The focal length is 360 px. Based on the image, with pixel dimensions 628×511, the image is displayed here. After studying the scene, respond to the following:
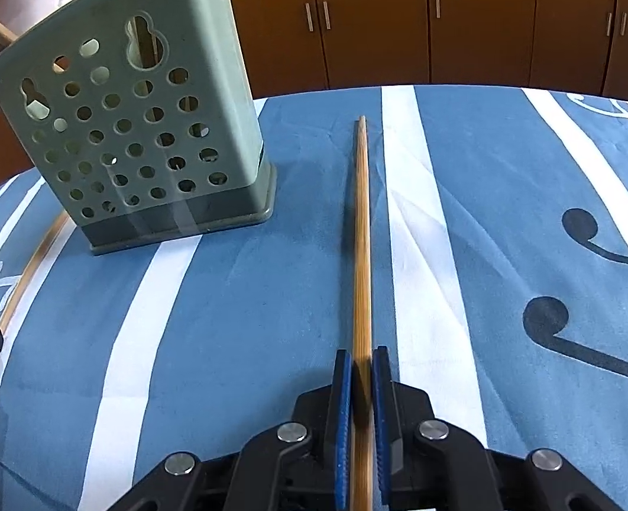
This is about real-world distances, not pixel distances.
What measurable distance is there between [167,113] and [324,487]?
0.155 metres

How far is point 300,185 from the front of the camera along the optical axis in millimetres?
211

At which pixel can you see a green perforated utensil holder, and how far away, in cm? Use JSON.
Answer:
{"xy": [139, 121], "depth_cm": 14.9}

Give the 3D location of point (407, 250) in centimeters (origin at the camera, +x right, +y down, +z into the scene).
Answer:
(4.2, -0.2, 16.3)

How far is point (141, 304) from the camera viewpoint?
0.563 feet

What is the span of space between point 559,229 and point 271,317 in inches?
5.76

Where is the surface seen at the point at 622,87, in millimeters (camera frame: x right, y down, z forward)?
(1297, -761, 1031)

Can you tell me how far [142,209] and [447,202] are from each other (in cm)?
16.6

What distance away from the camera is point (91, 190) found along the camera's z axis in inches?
6.98

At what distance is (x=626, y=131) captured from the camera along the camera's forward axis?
0.211m

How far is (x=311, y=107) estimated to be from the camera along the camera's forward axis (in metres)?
0.283

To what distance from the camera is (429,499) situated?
0.062 metres

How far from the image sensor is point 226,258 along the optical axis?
0.181 metres

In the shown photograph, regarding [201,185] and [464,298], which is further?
[201,185]

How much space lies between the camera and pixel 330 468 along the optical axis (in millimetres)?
70

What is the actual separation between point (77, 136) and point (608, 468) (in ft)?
0.876

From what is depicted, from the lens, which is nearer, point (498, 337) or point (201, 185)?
point (498, 337)

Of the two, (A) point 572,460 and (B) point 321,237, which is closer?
(A) point 572,460
